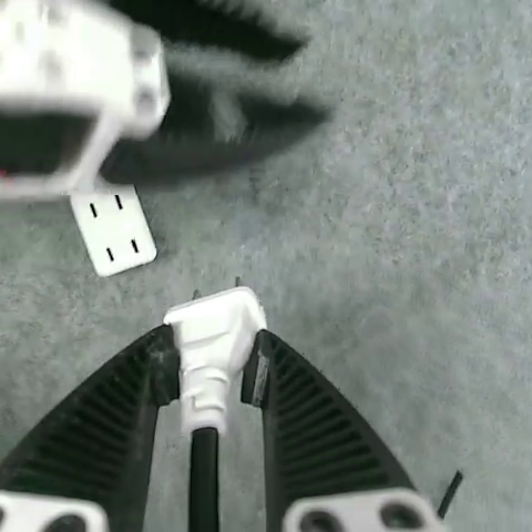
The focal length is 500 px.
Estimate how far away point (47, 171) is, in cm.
11.2
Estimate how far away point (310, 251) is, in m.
0.291
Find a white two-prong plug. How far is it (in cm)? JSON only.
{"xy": [215, 327], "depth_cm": 13.0}
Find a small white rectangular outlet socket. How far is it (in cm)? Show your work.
Location: (110, 216)
Endpoints: (83, 238), (144, 217)
Apparent size = √((144 - 83)² + (238 - 217)²) = 65 px
True size ≈ 3.1 cm
Distance = focal length · true size / apparent size = 500 · 3.1 / 65 = 23.8 cm
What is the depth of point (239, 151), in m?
0.134
